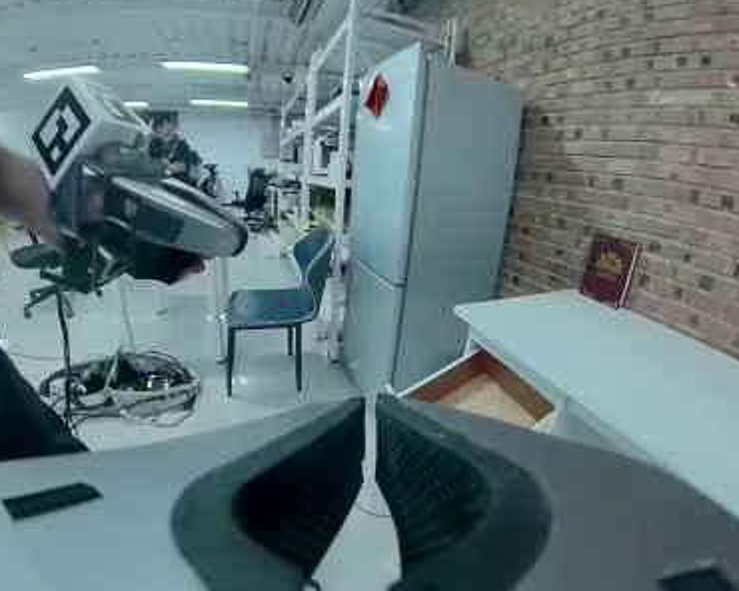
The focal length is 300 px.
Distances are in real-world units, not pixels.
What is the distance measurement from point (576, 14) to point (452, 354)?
152.9 cm

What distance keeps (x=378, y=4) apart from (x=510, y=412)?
2.868 meters

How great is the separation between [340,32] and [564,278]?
1610mm

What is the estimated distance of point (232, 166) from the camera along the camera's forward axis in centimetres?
431.2

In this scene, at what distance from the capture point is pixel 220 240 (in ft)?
0.670

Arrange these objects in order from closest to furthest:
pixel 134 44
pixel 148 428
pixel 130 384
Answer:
pixel 148 428, pixel 130 384, pixel 134 44

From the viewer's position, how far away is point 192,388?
1.318 meters

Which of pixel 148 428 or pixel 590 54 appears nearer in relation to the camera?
pixel 590 54

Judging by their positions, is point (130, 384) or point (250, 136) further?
point (250, 136)

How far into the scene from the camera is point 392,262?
1084mm

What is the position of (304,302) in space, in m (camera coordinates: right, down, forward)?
(-0.311, 0.037, 1.441)

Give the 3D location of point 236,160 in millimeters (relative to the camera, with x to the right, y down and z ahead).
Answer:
(-2155, -2108, 4299)

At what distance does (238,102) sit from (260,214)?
182.9 centimetres

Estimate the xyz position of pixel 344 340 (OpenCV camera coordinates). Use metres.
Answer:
(-0.137, 0.249, 1.673)

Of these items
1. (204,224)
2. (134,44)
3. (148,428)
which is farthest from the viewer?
(134,44)

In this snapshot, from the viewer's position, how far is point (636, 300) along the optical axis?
2.624 ft

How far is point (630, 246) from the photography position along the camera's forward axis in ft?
2.495

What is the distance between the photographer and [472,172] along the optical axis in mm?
1032

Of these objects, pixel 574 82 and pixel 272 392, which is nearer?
pixel 574 82

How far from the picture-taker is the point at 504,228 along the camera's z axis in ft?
3.957

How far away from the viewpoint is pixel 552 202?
3.425ft

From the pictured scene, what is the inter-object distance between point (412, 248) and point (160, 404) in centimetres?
127.9

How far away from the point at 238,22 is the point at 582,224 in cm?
409.6
